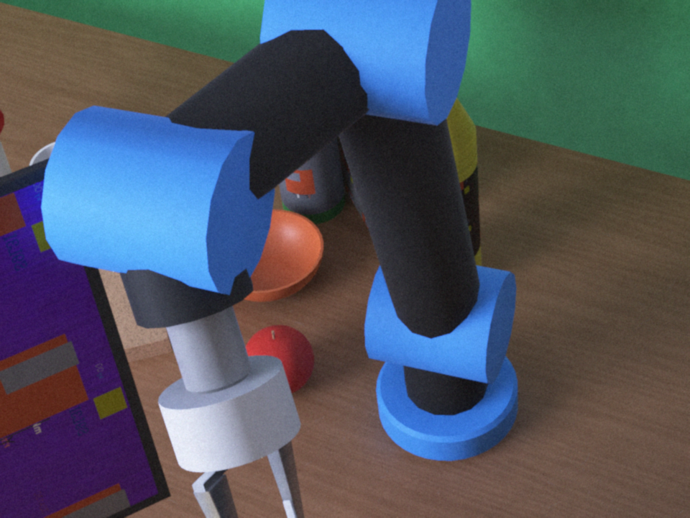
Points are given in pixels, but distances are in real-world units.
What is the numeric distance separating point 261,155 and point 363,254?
0.637 meters

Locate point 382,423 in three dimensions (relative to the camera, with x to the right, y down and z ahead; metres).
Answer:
(0.035, 0.154, 1.300)

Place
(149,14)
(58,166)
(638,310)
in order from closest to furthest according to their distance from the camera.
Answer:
(58,166) < (638,310) < (149,14)

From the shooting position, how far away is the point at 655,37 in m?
1.604

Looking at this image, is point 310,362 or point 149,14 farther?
point 149,14

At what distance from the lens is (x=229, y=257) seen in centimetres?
83.2

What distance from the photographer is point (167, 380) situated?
1.370 meters

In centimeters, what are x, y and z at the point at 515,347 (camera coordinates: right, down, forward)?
(16.7, 8.6, 135.7)

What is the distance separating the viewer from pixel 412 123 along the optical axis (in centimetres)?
92.3

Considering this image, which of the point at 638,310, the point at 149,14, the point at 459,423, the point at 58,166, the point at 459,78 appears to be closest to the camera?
the point at 58,166

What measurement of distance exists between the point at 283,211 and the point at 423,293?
387mm

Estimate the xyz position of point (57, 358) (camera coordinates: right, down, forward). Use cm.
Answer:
(-20.0, 6.9, 96.2)

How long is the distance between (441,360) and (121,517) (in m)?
0.298

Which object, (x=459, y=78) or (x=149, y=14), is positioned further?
(x=149, y=14)

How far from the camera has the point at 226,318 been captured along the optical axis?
0.861 meters

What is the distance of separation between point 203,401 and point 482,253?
64.6 centimetres

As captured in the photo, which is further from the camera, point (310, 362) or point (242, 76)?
point (310, 362)

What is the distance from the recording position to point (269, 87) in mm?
840

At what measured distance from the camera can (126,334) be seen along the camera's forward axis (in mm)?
1389

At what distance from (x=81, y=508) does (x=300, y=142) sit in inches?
15.27

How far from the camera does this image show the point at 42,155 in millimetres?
1463

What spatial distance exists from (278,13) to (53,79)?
0.939 metres

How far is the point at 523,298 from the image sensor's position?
1400 mm
